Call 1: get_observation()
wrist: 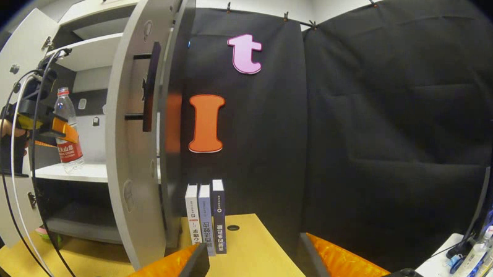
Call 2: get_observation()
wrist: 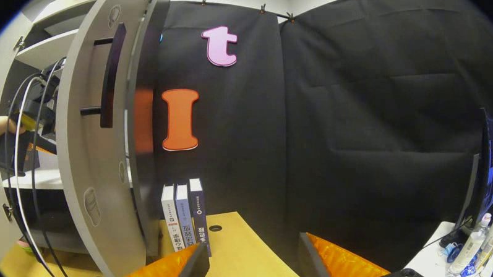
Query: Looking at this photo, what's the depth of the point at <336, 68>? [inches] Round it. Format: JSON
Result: {"estimate_in": 32}
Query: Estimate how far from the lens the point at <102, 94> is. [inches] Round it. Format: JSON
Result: {"estimate_in": 6}
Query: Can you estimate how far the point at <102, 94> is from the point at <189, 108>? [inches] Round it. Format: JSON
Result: {"estimate_in": 28}
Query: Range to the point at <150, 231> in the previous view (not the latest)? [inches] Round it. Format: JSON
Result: {"estimate_in": 12}
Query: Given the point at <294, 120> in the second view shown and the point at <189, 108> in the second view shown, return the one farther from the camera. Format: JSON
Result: {"estimate": "point at <294, 120> in the second view shown"}
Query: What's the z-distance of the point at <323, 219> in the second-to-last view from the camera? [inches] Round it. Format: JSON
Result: {"estimate_in": 36}
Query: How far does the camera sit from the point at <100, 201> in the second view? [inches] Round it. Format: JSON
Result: {"estimate_in": 8}
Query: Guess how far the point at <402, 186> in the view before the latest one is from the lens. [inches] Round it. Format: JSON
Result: {"estimate_in": 23}
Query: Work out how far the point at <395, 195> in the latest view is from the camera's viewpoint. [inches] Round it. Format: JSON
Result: {"estimate_in": 23}
